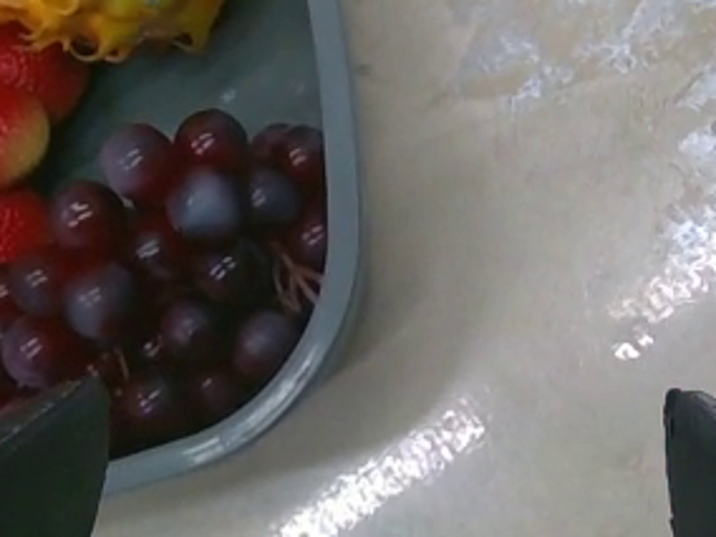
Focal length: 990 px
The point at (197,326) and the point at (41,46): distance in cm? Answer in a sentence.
The point at (197,326) and the point at (41,46) are 10.4 centimeters apart.
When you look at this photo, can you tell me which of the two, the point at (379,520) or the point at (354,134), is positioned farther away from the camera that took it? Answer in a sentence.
For the point at (379,520) versus the point at (354,134), the deeper object is the point at (379,520).
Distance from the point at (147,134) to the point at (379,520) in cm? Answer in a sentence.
The point at (379,520) and the point at (147,134) sit about 13.2 centimeters from each other.
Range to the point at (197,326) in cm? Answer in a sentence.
The z-distance from the camera to the point at (197,326) is 27.6 centimeters.
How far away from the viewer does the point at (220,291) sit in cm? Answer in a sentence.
Relative to the camera, the point at (220,291) sits at a depth of 27.4 centimeters.
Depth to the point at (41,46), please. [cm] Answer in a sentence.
The distance between the lens and the point at (41,46) is 30.8 centimeters.
